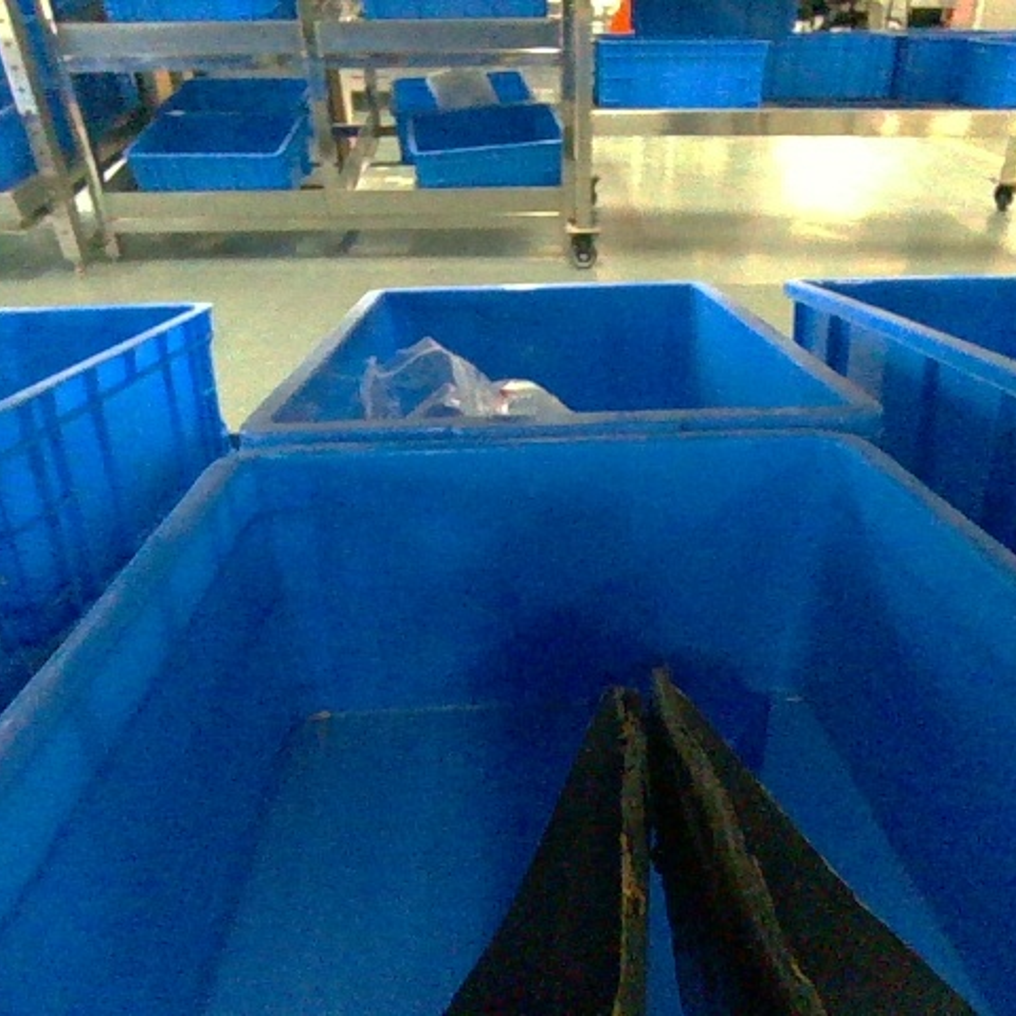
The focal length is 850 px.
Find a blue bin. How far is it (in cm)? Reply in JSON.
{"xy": [686, 358], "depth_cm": 86.2}
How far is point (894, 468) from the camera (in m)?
0.387
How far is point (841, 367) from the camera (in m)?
0.752
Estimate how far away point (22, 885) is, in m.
0.206
